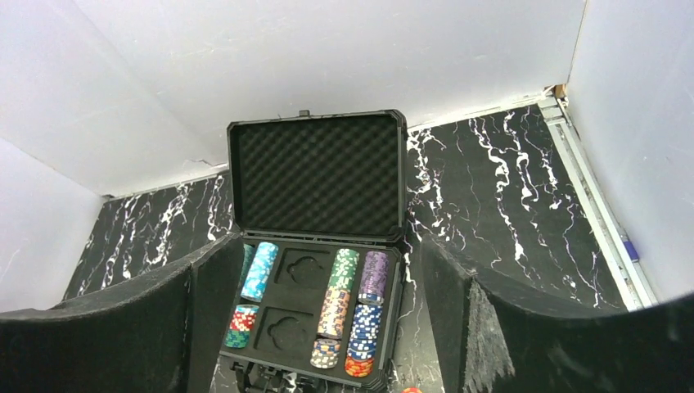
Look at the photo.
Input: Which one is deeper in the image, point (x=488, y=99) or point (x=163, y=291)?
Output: point (x=488, y=99)
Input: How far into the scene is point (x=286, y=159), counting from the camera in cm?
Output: 64.8
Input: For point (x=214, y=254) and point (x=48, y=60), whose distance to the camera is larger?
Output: point (x=48, y=60)
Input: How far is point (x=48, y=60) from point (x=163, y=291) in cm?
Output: 80.1
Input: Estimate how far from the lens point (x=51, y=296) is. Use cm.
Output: 83.0
